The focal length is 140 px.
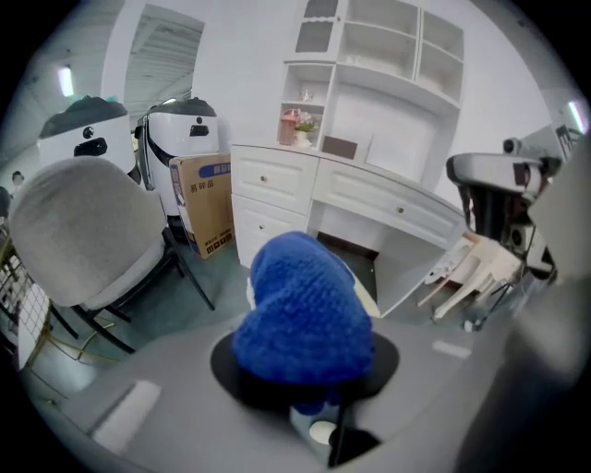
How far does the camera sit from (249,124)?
3.110 ft

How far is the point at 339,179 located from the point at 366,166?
0.310ft

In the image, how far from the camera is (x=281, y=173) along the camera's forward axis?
489 millimetres

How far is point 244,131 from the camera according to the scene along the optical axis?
0.995 metres

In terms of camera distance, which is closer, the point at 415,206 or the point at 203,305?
the point at 415,206

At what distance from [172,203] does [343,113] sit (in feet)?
4.481

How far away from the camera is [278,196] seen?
54.1 centimetres

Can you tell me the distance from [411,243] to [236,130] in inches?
62.94

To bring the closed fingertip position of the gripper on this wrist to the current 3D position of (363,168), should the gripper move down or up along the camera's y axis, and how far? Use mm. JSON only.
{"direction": "up", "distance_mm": 262}

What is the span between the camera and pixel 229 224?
1.018 metres

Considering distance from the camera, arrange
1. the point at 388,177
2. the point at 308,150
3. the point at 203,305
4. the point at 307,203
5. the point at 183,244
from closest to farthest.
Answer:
the point at 388,177 → the point at 308,150 → the point at 307,203 → the point at 203,305 → the point at 183,244

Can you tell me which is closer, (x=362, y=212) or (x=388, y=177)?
(x=388, y=177)

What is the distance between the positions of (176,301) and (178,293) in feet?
0.188

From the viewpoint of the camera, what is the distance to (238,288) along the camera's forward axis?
78.1cm

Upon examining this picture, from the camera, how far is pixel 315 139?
28.49 inches

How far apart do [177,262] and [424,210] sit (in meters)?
1.390

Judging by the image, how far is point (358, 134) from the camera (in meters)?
0.772

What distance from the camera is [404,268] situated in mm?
684

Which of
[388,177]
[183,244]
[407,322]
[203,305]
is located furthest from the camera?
[183,244]

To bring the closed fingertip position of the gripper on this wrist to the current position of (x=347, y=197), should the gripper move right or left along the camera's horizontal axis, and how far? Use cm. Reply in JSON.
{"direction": "right", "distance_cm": 15.8}

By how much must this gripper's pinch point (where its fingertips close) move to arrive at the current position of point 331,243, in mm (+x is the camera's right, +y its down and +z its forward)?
(295, 19, 1146)

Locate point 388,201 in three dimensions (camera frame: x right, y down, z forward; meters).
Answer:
(0.294, -0.111, 0.408)

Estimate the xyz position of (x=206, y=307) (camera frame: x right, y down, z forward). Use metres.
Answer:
(-0.516, 0.400, 0.642)

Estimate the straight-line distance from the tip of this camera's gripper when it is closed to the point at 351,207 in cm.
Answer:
42.4

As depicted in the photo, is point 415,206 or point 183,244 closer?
point 415,206

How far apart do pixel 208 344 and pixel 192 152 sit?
1191mm

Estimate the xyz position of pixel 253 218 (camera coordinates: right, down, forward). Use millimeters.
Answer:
(-218, -82, 647)
